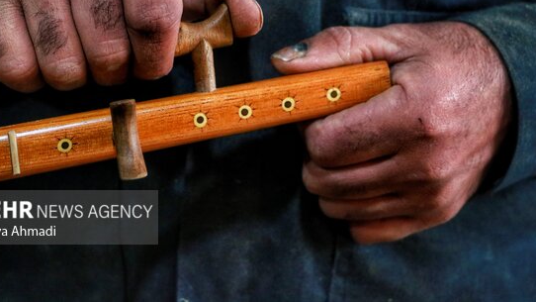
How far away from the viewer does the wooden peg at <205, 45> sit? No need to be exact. 39 cm.
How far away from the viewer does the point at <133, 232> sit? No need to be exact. 46 cm.
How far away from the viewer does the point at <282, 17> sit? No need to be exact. 44 cm.
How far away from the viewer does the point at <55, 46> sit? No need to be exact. 37 cm.
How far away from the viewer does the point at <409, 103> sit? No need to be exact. 40 cm.
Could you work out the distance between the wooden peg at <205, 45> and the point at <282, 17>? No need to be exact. Roughly 7 cm in a straight line.
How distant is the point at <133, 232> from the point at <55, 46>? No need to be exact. The distance is about 13 cm.
